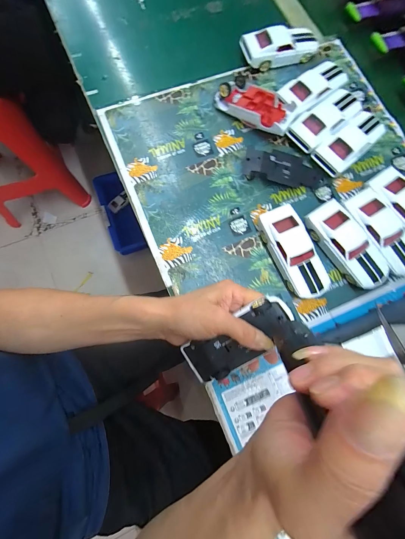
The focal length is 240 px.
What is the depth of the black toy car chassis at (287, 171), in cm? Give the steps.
Edges: (242, 162), (322, 176)
True span ≈ 12.3 cm
Span in pixels = √((322 − 242)² + (176 − 162)²) = 81 px
Depth = focal length × true span ÷ span in pixels = 240 × 12.3 ÷ 81 = 36.4 cm
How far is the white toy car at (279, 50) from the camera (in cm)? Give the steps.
Edges: (242, 54), (316, 38)
True span ≈ 12.8 cm
Span in pixels = √((316 − 242)² + (54 − 38)²) = 76 px
Depth = focal length × true span ÷ span in pixels = 240 × 12.8 ÷ 76 = 40.4 cm
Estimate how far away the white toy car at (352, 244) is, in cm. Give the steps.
Edges: (316, 208), (380, 286)
True span ≈ 14.1 cm
Span in pixels = √((380 − 316)² + (286 − 208)²) = 101 px
Depth = focal length × true span ÷ span in pixels = 240 × 14.1 ÷ 101 = 33.5 cm
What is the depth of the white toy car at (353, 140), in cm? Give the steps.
Edges: (321, 168), (379, 119)
True span ≈ 11.7 cm
Span in pixels = √((379 − 321)² + (168 − 119)²) = 76 px
Depth = focal length × true span ÷ span in pixels = 240 × 11.7 ÷ 76 = 36.9 cm
